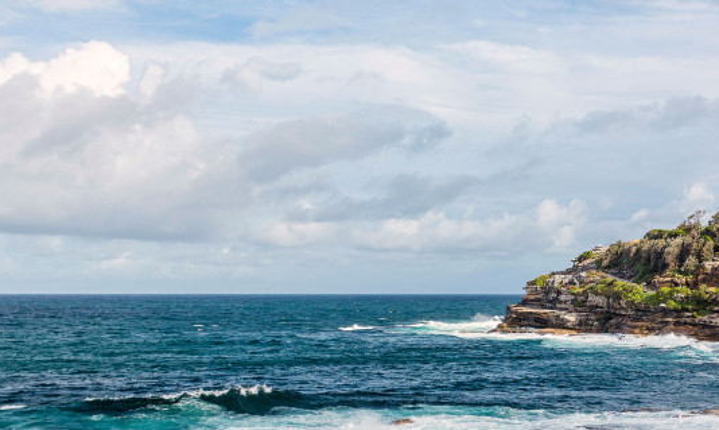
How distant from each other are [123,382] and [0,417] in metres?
13.7

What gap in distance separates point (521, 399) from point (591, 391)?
16.4 ft

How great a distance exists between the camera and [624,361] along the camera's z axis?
56.8m

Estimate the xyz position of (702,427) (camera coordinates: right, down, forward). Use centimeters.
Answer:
(1391, 871, 2931)

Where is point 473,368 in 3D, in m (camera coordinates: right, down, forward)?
(8.57, 11.48, 56.38)

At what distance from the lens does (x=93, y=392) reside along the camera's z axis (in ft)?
157

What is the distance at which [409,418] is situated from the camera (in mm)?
35442

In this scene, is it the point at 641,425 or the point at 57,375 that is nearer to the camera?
the point at 641,425

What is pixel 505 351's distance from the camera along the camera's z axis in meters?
69.0

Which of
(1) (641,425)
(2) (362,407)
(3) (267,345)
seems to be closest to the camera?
(1) (641,425)

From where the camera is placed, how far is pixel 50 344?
82110 mm

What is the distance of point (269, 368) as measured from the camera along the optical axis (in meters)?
59.7

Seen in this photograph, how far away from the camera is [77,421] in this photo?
126 feet

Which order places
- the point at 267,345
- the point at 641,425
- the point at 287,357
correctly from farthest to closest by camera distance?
1. the point at 267,345
2. the point at 287,357
3. the point at 641,425

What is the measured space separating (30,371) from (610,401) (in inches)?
1640

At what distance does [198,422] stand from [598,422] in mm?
18291

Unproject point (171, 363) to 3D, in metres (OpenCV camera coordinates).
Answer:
(-14.70, 11.95, 65.10)

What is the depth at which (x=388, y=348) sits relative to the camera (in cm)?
7508

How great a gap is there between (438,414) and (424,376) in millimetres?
16088

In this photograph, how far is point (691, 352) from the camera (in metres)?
62.0

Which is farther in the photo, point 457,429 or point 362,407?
point 362,407

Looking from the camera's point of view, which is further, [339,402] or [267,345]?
[267,345]

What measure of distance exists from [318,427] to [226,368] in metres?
27.2
